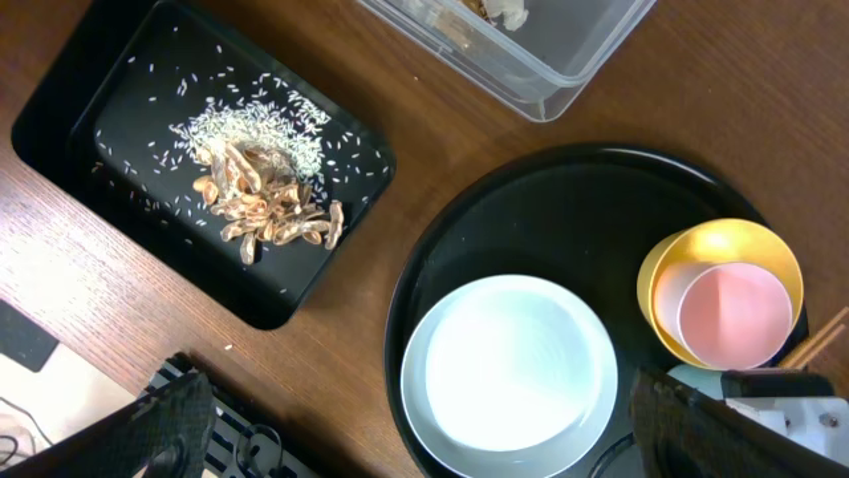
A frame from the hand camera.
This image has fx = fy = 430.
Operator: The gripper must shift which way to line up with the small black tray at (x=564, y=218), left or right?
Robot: Confirmed: right.
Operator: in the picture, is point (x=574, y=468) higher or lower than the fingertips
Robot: In the picture, point (x=574, y=468) appears lower than the fingertips.
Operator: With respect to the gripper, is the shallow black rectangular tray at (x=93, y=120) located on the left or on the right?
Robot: Left, as far as I can tell.
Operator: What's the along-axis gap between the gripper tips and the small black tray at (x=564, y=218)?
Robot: I'd say 28.1 centimetres.
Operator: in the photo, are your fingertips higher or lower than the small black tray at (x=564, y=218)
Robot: In the photo, the fingertips appear lower than the small black tray at (x=564, y=218).
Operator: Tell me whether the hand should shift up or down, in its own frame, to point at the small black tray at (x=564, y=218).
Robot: The gripper should go down.
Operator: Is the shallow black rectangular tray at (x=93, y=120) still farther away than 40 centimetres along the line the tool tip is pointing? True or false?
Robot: False
